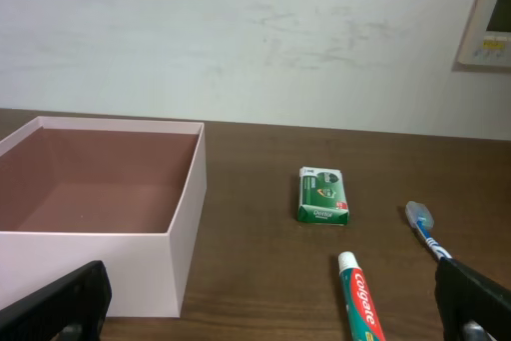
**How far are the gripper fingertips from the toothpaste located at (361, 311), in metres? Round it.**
Around 0.20 metres, I'd say.

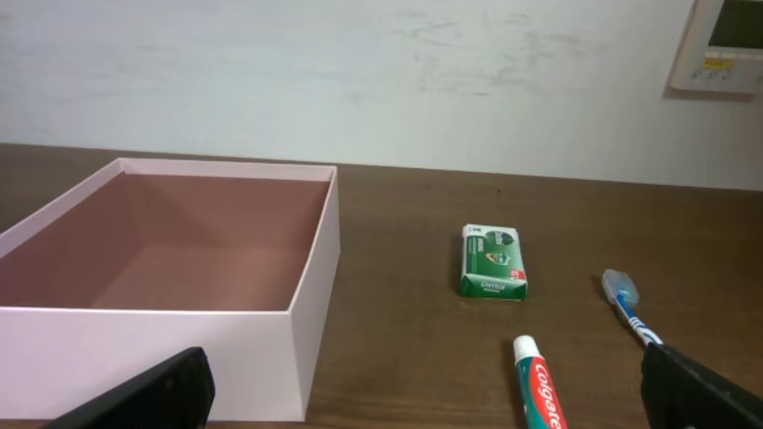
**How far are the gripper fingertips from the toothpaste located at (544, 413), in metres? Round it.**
Around 0.20 metres, I'd say.

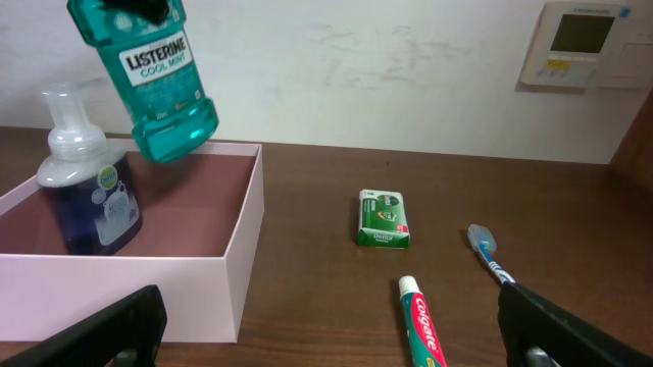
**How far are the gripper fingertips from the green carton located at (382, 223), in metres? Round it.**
Around 0.29 metres, I'd say.

